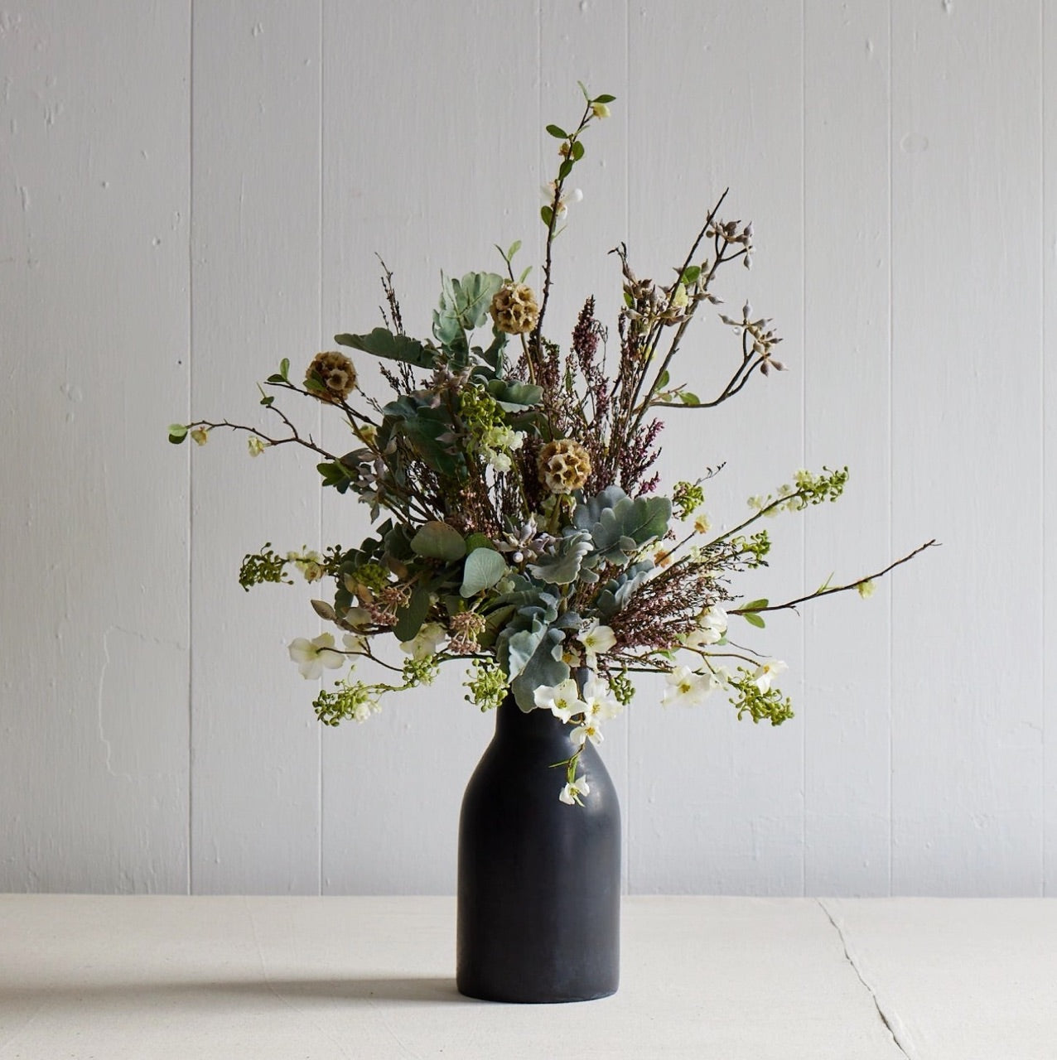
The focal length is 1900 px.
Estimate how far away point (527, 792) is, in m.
1.472
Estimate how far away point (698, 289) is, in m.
1.485
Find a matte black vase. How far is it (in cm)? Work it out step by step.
Position in the image: (537, 869)
Edge pixels: (533, 710), (541, 1000)
Size in the image = sqrt((541 - 533)**2 + (1000 - 710)**2) = 290 px
True size ~ 22.7 cm
Depth = focal length * true size / size in the image = 1900 * 22.7 / 290 = 148.7 cm
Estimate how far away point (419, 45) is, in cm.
193.3
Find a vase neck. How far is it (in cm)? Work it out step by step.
Position in the image: (526, 722)
Edge pixels: (495, 716), (564, 729)
Size in the image = sqrt((564 - 495)**2 + (729 - 716)**2) = 70 px
True size ~ 5.5 cm
Depth = focal length * true size / size in the image = 1900 * 5.5 / 70 = 149.3 cm
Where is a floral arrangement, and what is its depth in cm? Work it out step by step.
Position in the image: (535, 498)
Edge pixels: (340, 721), (747, 228)
Size in the image = sqrt((747 - 340)**2 + (721 - 228)**2) = 639 px
True size ~ 49.2 cm
Depth = focal length * true size / size in the image = 1900 * 49.2 / 639 = 146.3 cm
